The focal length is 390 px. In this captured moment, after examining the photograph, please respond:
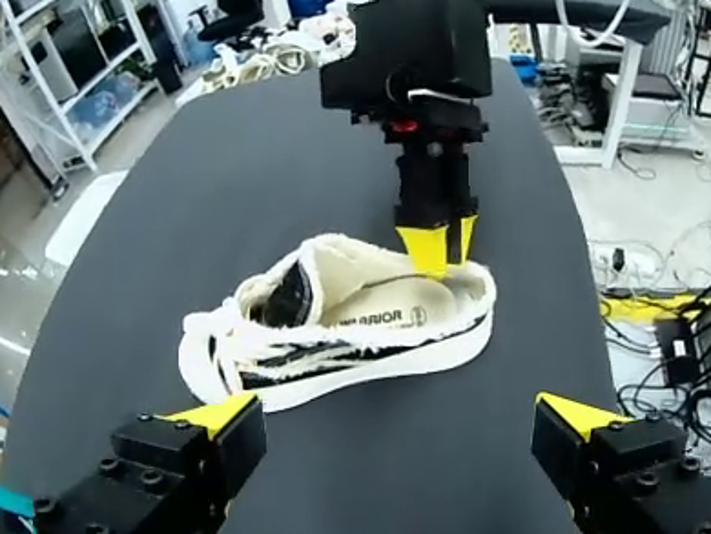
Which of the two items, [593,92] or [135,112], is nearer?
[593,92]

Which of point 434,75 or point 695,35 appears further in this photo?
point 695,35

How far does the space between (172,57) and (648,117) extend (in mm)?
3725

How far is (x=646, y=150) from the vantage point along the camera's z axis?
1.386 meters

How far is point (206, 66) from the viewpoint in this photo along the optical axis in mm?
3248

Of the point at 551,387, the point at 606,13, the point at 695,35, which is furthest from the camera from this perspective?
the point at 695,35

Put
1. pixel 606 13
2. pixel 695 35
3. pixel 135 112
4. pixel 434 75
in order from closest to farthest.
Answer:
pixel 434 75 → pixel 606 13 → pixel 695 35 → pixel 135 112

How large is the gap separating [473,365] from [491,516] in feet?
0.390

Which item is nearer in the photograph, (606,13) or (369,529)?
(369,529)

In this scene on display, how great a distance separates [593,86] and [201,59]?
3.449 meters

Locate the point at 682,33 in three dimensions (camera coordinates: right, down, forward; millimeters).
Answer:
(1433, -1079, 1014)

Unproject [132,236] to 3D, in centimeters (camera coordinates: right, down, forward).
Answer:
(-32.3, -4.3, 48.8)

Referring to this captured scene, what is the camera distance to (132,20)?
237.5 centimetres

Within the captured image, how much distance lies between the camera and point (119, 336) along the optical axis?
382mm

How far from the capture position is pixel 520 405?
10.02 inches

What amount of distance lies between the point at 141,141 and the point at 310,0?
2.305m

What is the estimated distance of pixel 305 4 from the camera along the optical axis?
338.2 centimetres

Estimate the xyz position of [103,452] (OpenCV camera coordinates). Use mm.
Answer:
(-264, 186, 298)

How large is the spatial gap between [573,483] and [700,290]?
4.721ft

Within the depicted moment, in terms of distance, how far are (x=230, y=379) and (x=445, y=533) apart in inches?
7.23

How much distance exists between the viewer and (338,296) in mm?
280

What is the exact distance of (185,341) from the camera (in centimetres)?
28.9

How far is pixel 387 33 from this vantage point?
0.627 feet
